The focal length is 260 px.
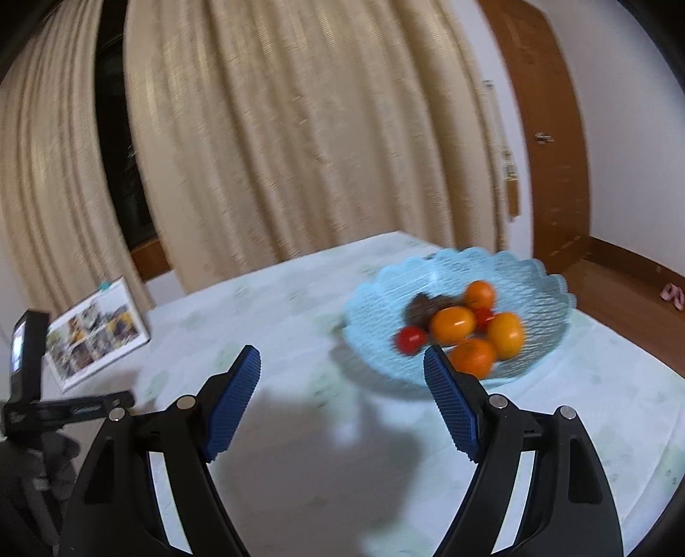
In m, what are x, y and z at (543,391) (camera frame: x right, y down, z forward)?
(0.164, 0.088, 0.151)

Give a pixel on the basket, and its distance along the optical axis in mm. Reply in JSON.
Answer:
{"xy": [535, 279], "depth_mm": 221}

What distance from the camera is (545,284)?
0.668ft

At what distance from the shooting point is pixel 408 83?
646mm

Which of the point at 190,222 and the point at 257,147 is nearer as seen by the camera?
the point at 257,147

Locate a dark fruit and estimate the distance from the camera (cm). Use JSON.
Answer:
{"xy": [422, 306], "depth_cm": 25.6}

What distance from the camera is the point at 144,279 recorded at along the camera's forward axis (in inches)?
28.51

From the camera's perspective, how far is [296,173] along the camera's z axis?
2.439 feet

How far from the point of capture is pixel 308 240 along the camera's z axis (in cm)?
84.3

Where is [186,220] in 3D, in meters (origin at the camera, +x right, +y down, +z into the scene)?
(-0.457, -0.182, 0.674)

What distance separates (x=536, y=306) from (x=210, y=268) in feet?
2.65

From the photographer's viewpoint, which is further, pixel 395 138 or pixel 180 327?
pixel 395 138

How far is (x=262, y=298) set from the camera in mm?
463

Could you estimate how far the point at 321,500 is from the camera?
0.435 ft

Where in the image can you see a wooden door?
[552, 142]

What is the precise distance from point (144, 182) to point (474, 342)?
0.80m

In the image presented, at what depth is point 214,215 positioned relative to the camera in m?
0.65

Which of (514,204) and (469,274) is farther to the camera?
(514,204)

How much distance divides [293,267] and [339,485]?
0.46 metres

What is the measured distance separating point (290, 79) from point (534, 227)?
1.38m
